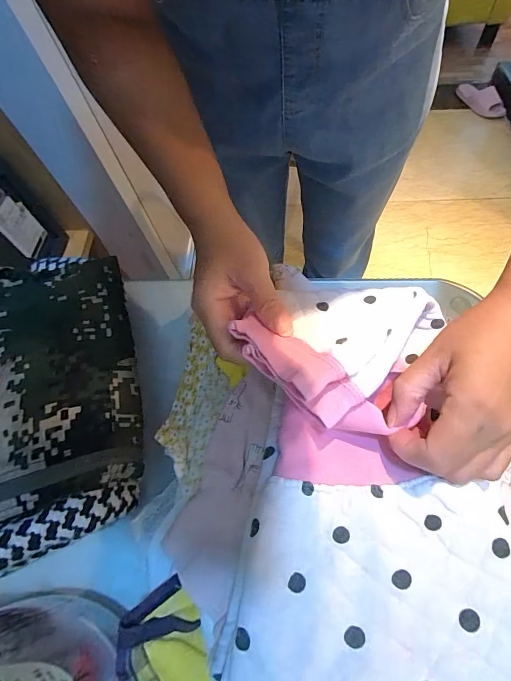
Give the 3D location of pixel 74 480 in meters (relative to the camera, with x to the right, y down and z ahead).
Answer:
(-0.134, 0.102, 0.312)

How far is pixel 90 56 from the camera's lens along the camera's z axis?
10.86 inches

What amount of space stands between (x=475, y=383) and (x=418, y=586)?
12.0 cm

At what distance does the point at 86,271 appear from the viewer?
41.4cm

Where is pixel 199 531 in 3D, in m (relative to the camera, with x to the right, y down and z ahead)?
(-0.037, 0.138, 0.292)

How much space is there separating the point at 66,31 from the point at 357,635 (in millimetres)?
456

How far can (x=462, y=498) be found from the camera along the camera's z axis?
21.8 cm

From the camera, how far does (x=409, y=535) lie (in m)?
0.217

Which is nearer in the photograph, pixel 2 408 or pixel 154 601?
pixel 154 601

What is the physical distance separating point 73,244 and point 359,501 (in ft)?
2.488

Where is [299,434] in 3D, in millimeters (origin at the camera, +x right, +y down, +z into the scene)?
(32, 60, 245)

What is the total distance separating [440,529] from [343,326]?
138 millimetres

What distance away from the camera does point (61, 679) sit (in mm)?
236

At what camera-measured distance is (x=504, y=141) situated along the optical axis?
126.7cm

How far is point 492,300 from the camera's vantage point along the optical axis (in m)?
0.209

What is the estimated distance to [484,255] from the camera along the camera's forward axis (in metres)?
1.065

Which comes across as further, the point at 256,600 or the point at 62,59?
the point at 62,59

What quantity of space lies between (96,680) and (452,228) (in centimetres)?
132.9

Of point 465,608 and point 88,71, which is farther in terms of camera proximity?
point 88,71

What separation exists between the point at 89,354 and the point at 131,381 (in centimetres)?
4.5

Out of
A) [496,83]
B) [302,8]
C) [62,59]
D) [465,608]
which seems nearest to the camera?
[465,608]

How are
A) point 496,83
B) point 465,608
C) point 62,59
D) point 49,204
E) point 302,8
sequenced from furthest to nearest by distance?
point 496,83
point 49,204
point 62,59
point 302,8
point 465,608

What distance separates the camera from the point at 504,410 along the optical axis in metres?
0.187
